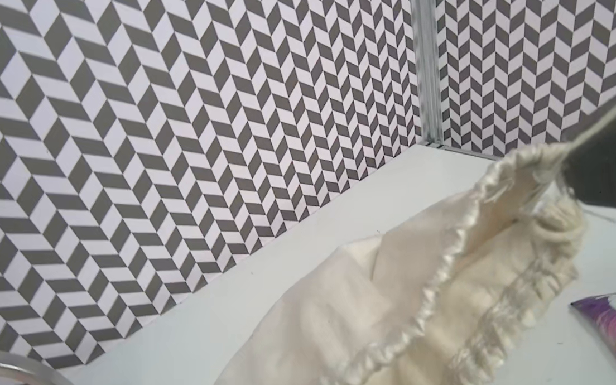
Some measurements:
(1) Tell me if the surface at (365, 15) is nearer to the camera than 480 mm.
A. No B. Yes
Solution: A
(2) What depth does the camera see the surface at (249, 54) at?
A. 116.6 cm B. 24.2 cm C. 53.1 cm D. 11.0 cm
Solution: C
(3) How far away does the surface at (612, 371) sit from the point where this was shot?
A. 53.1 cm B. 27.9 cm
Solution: B
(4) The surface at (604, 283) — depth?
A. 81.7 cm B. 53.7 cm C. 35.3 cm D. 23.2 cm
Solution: C
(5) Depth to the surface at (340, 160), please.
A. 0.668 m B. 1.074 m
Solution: A
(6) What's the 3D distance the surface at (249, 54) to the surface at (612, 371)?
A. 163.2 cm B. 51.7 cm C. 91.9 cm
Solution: B
